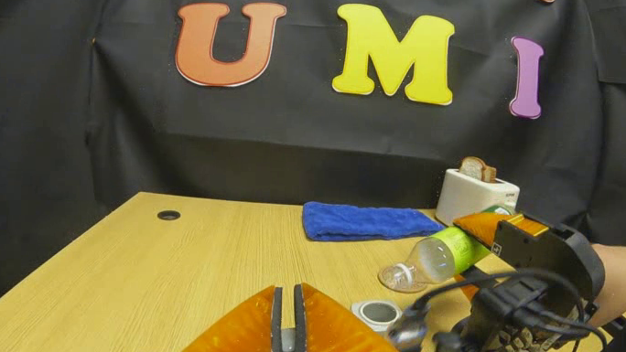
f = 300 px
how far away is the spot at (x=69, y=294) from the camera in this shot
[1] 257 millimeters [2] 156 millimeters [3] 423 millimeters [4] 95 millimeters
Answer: [1]
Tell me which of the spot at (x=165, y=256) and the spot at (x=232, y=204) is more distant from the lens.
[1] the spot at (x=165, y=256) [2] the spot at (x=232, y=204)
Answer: [2]
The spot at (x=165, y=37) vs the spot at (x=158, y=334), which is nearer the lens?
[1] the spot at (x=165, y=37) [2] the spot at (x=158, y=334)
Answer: [2]
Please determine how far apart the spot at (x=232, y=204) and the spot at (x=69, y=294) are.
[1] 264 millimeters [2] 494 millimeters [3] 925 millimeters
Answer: [2]
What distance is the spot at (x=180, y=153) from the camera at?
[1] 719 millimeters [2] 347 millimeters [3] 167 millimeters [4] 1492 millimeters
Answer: [1]
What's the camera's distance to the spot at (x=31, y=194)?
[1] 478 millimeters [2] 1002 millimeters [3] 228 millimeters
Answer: [1]
